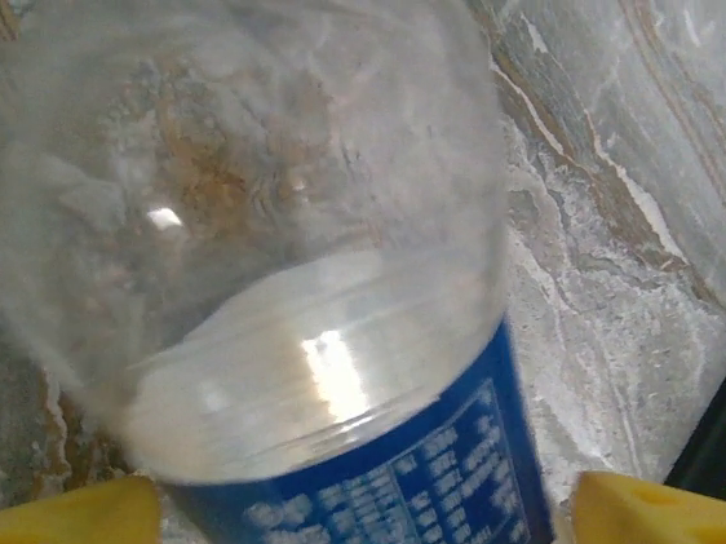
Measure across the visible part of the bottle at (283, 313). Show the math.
True span ≈ 11.1 cm
Edge pixels: (34, 354), (504, 278)
Apparent span = √((504 − 34)² + (354 − 278)²) = 476 px
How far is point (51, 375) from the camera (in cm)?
9.1
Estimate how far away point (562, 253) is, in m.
0.150
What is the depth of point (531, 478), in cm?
7.3
